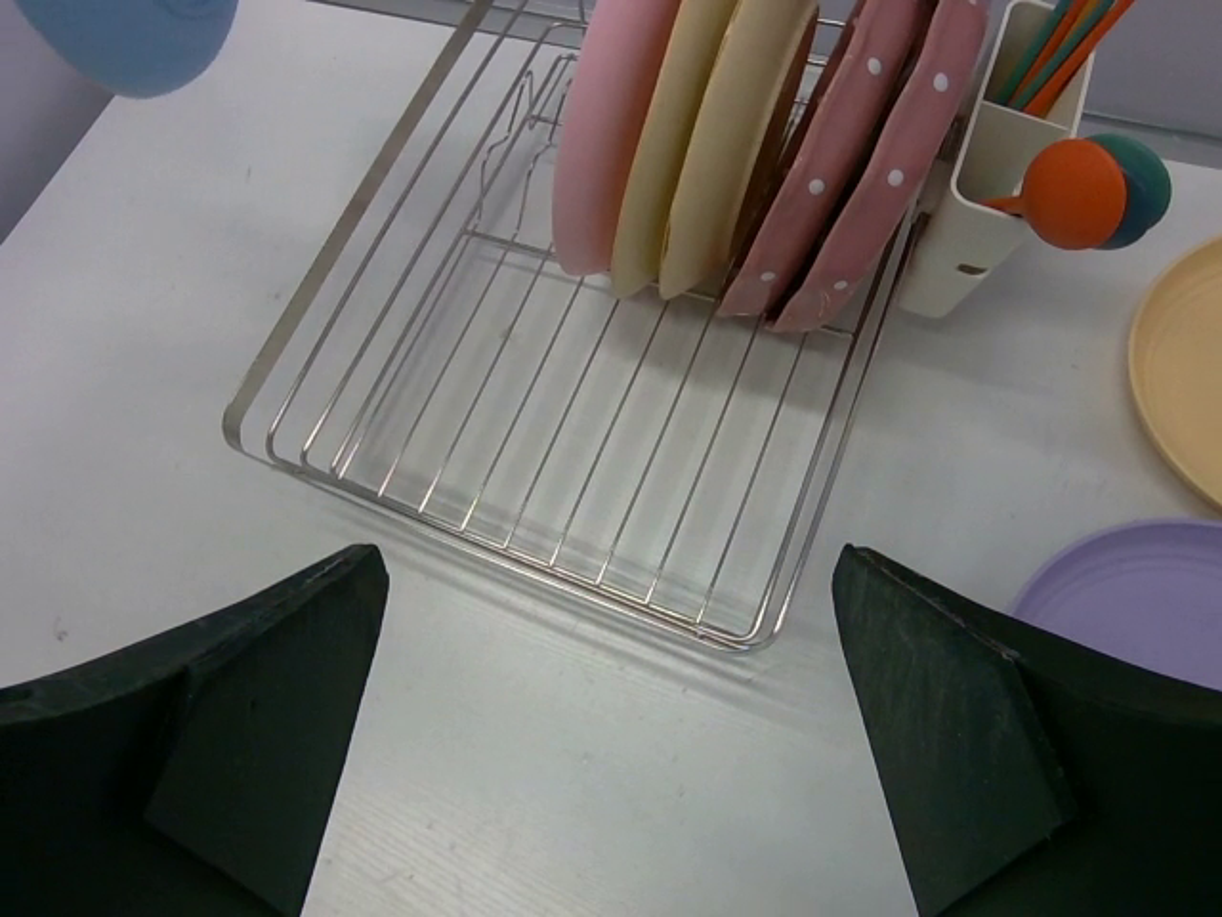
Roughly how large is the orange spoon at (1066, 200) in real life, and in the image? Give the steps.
Physical size ≈ 4.0 cm
Edge pixels: (1033, 163), (1104, 242)
Size in the image = √((1104 − 1033)² + (242 − 163)²) = 106 px
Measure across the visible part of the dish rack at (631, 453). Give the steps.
Physical size ≈ 32.8 cm
Edge pixels: (351, 202), (848, 429)
Size in the image = √((848 − 351)² + (429 − 202)²) = 546 px
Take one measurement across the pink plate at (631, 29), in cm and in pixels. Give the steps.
Physical size ≈ 3.6 cm
Edge pixels: (565, 121), (638, 140)
Size in the image = √((638 − 565)² + (140 − 121)²) = 75 px
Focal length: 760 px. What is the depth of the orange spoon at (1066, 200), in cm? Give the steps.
Depth = focal length × physical size ÷ size in the image = 760 × 4.0 ÷ 106 = 28.7 cm
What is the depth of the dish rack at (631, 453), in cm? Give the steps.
Depth = focal length × physical size ÷ size in the image = 760 × 32.8 ÷ 546 = 45.7 cm
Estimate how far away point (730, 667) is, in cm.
41.0
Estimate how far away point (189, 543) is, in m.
0.50
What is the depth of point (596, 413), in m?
0.48
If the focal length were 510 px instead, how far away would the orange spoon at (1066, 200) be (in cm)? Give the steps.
Depth = focal length × physical size ÷ size in the image = 510 × 4.0 ÷ 106 = 19.2 cm
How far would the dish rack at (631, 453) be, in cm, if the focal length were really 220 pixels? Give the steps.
Depth = focal length × physical size ÷ size in the image = 220 × 32.8 ÷ 546 = 13.2 cm
